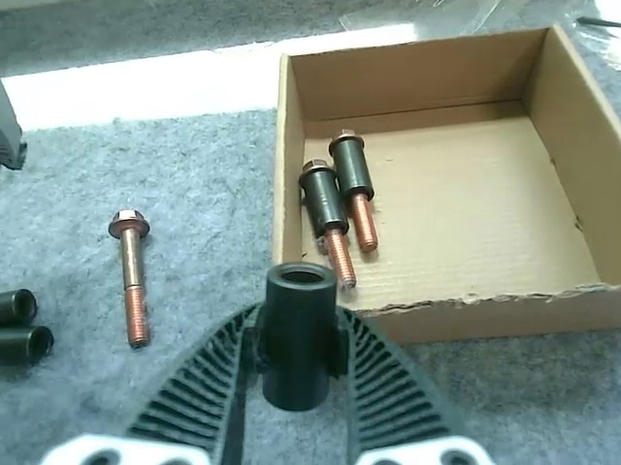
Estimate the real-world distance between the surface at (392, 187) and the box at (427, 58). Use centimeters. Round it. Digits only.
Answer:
8
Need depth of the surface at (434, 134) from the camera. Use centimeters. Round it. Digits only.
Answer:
27
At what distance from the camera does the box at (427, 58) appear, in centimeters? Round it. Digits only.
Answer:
25
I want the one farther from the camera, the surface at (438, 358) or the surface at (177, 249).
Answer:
surface at (177, 249)
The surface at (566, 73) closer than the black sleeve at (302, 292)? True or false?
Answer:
false
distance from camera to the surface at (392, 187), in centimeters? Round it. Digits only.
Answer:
25
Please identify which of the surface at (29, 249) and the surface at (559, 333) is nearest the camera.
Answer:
surface at (559, 333)
